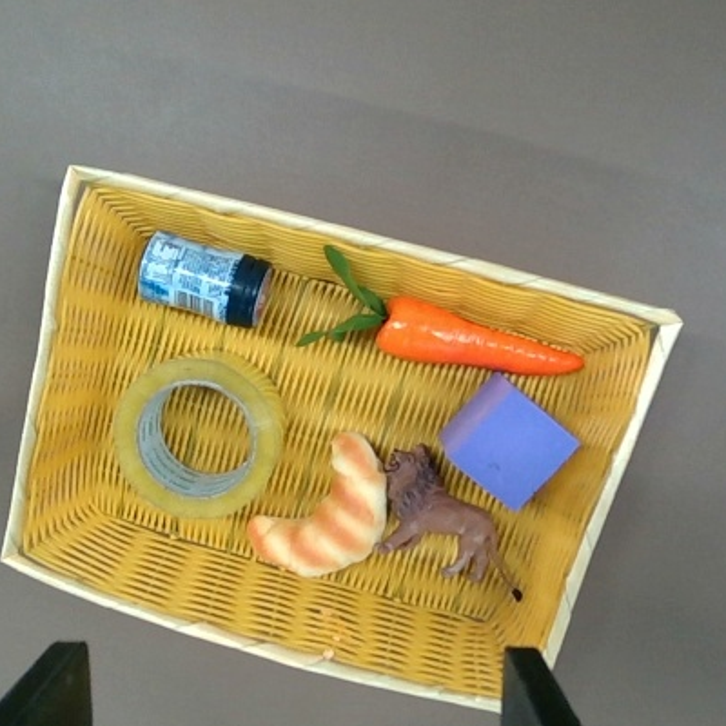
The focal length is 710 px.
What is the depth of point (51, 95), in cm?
48.6
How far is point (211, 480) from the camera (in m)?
0.51
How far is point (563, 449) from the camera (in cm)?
44.3
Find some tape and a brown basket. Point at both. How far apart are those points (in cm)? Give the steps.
Tape: at (182, 490), depth ≈ 48.8 cm
Brown basket: at (383, 623), depth ≈ 51.5 cm
Offset in the image plane ≈ 17.3 cm
Depth offset = 51.5 − 48.8 = 2.7 cm
Distance = √(offset in the image plane² + depth offset²) = √(17.3² + 2.7²) = 17.5 cm
